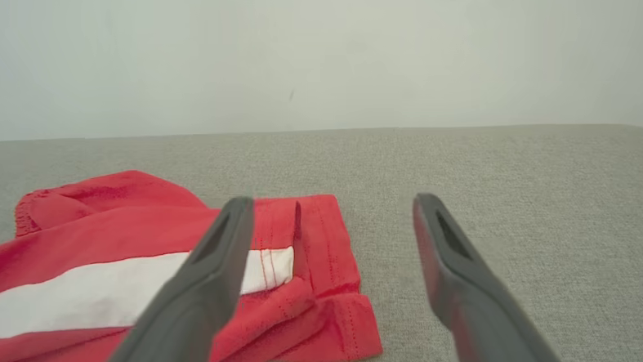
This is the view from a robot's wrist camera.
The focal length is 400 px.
* **estimated depth of pixel column 402, row 30:** 60 cm.
* **estimated depth of pixel column 101, row 187:** 30 cm.
* **estimated depth of pixel column 177, row 337:** 7 cm.
* **estimated depth of pixel column 262, row 336:** 21 cm.
* **estimated depth of pixel column 566, row 348:** 21 cm.
